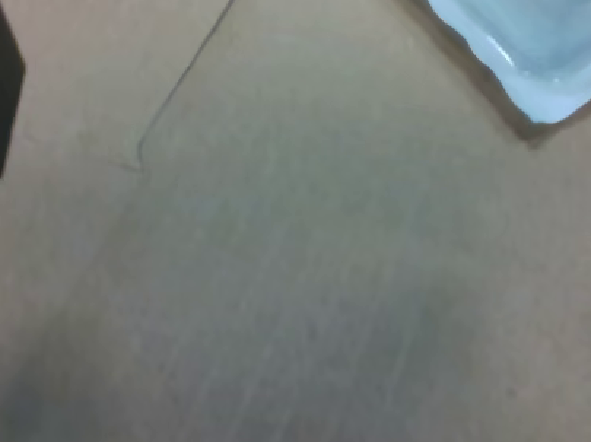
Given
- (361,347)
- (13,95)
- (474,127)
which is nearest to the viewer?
(13,95)

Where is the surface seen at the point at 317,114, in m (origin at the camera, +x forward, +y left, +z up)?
(0.166, -0.004, 0.020)

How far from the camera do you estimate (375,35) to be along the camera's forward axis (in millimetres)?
177

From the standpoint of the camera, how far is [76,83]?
0.171 meters

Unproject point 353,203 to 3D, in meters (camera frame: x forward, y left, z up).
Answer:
(0.155, -0.010, 0.003)

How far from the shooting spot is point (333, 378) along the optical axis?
0.137m

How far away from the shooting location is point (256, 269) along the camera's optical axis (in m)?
0.148

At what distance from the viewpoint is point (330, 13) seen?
0.181m

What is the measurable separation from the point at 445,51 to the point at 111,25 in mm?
67

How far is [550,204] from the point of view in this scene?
0.155 meters

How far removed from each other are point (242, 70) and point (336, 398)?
6.9 centimetres

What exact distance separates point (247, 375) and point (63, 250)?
3.8 centimetres

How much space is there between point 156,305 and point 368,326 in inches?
1.32

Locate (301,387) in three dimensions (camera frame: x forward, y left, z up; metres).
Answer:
(0.136, -0.001, -0.025)

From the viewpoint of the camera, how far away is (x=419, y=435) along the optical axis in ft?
0.434

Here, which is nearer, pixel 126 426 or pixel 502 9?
pixel 126 426

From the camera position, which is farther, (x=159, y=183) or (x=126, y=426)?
(x=159, y=183)

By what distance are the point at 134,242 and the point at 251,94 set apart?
0.125ft

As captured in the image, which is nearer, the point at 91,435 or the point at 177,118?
the point at 91,435

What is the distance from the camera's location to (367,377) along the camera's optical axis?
137mm

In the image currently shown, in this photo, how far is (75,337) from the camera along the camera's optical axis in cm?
14.1

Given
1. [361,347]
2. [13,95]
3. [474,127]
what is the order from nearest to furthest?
[13,95]
[361,347]
[474,127]

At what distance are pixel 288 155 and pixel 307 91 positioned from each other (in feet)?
0.052
